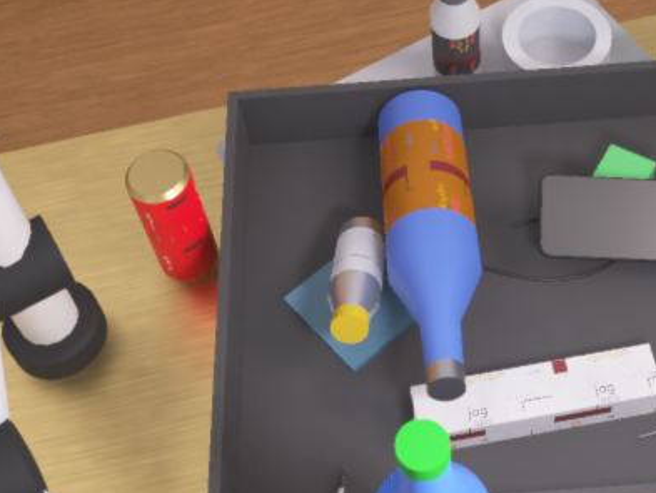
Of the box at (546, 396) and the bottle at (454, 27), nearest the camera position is the box.
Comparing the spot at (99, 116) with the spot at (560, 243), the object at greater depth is the spot at (99, 116).
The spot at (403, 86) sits 42.8 in from the camera.
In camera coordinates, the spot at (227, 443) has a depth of 37.5 in.
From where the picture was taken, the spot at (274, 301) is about 42.1 in away.
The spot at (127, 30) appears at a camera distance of 98.7 in.
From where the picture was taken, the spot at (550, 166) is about 43.7 in away.
